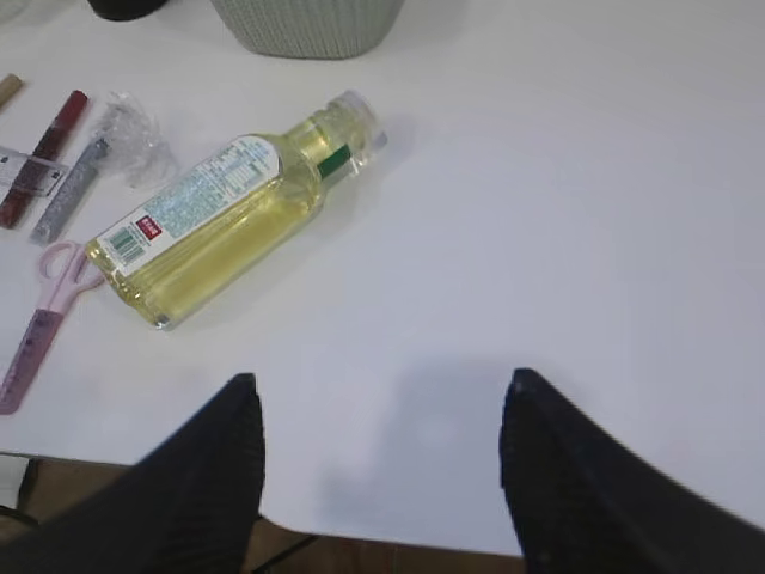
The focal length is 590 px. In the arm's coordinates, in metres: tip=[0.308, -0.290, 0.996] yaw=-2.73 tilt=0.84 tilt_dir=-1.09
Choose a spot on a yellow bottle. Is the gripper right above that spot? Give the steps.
Yellow bottle: at (233, 214)
Going straight down, the gripper lands at: (407, 471)
Error right in the picture: about -0.100 m
Error up in the picture: about 0.147 m
Picture right, in the arm's axes = (cos(yaw), sin(yaw)) = (cos(-2.73), sin(-2.73)) = (-0.916, -0.400)
Picture up, in the arm's axes = (-sin(yaw), cos(yaw)) = (0.400, -0.916)
Move = error right * picture right + error up * picture up = -0.100 * (-0.916, -0.400) + 0.147 * (0.400, -0.916) = (0.150, -0.095) m
Target = tip + move = (0.308, -0.290) + (0.150, -0.095) = (0.458, -0.385) m
Distance to move = sqrt(0.150^2 + (-0.095)^2) = 0.178 m
Lined up (within 0.02 m)? 0.178 >= 0.02, so no
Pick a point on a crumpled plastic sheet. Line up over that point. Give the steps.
Crumpled plastic sheet: at (135, 134)
Going straight down, the gripper lands at: (407, 471)
Error right in the picture: about -0.199 m
Error up in the picture: about 0.247 m
Picture right, in the arm's axes = (cos(yaw), sin(yaw)) = (cos(-2.73), sin(-2.73)) = (-0.916, -0.400)
Picture up, in the arm's axes = (-sin(yaw), cos(yaw)) = (0.400, -0.916)
Move = error right * picture right + error up * picture up = -0.199 * (-0.916, -0.400) + 0.247 * (0.400, -0.916) = (0.281, -0.147) m
Target = tip + move = (0.308, -0.290) + (0.281, -0.147) = (0.589, -0.437) m
Distance to move = sqrt(0.281^2 + (-0.147)^2) = 0.317 m
Lined up to begin with (within 0.02 m)? 0.317 >= 0.02, so no
